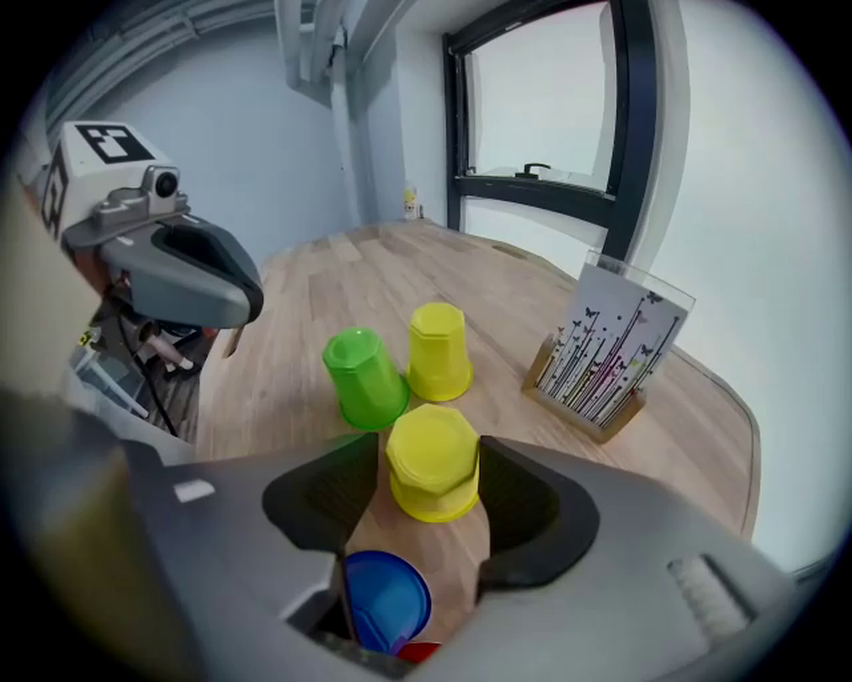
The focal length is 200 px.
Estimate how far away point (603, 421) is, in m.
0.144
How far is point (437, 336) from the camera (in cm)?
15.9
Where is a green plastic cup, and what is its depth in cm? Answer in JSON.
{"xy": [370, 389], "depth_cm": 15.3}
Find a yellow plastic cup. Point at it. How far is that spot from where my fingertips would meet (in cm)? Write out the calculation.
Where the fingertips would meet: at (417, 431), depth: about 10.7 cm
Yellow plastic cup: at (439, 374), depth: about 18.2 cm
Ahead = object depth - fingertip depth = 18.2 - 10.7 = 7.5 cm
Right of the fingertips: about 1.7 cm
Down from the fingertips: about -1.8 cm
Straight-line distance = sqrt(ahead^2 + right^2 + down^2) = sqrt(7.5^2 + 1.7^2 + (-1.8)^2) = 7.9 cm
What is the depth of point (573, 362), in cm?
15.7
